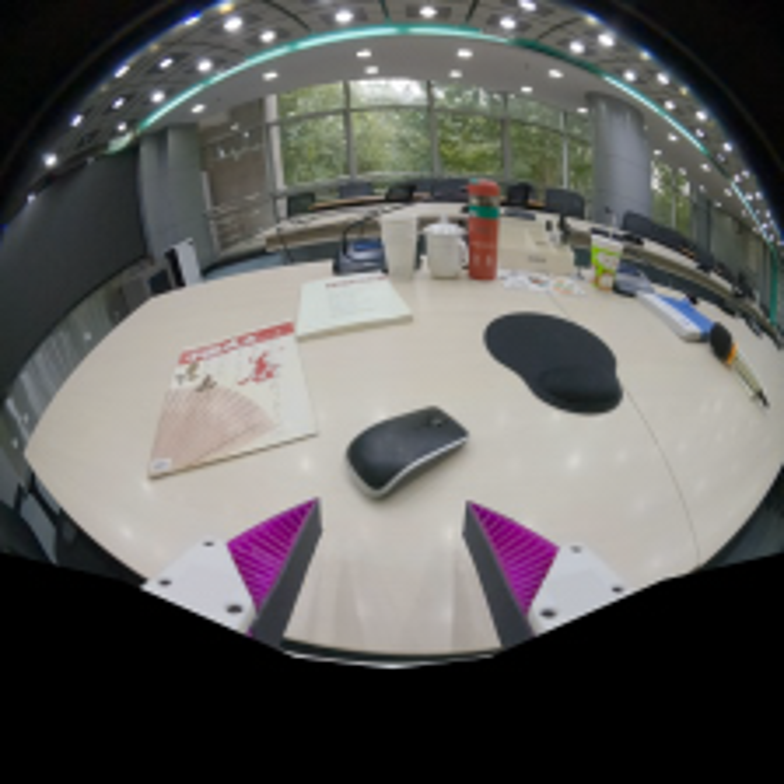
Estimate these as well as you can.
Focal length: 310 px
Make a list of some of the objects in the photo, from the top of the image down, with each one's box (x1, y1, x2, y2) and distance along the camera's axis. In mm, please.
- red thermos bottle: [469, 178, 500, 280]; 504 mm
- black chair: [430, 178, 469, 203]; 2395 mm
- black chair: [340, 182, 374, 200]; 3586 mm
- black chair: [508, 182, 532, 206]; 2488 mm
- black chair: [385, 182, 416, 203]; 2477 mm
- black chair: [546, 189, 584, 220]; 2481 mm
- black chair: [287, 192, 315, 217]; 3948 mm
- white lidded mug: [424, 217, 469, 276]; 576 mm
- white paper cup: [382, 217, 416, 280]; 552 mm
- white notebook: [298, 273, 413, 340]; 526 mm
- black mouse pad: [483, 315, 623, 413]; 352 mm
- magazine with red title: [147, 322, 315, 476]; 352 mm
- black computer mouse: [346, 406, 469, 497]; 244 mm

